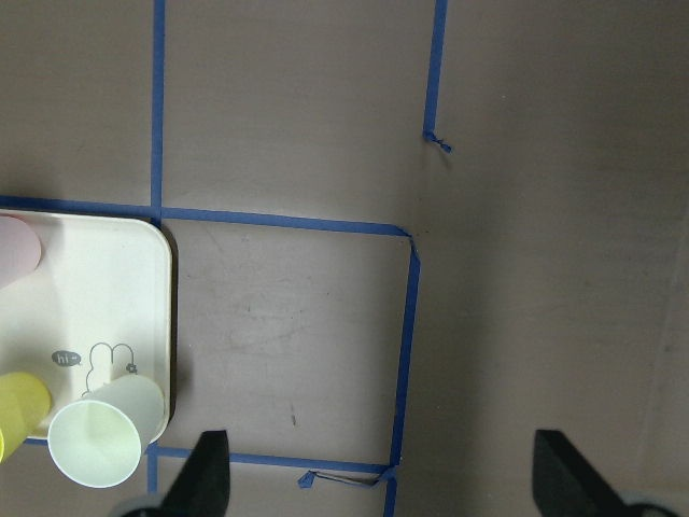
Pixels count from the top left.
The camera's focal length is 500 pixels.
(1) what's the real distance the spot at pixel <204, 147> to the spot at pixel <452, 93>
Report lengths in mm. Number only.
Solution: 224
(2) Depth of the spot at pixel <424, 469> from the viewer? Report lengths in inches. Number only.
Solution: 19.4
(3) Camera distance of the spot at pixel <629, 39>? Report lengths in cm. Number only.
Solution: 42.5
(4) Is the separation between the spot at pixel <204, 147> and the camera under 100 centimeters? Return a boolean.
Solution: true
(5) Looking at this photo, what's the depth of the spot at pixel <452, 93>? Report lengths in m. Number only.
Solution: 0.435
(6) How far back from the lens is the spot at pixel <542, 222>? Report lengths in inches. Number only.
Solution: 17.8
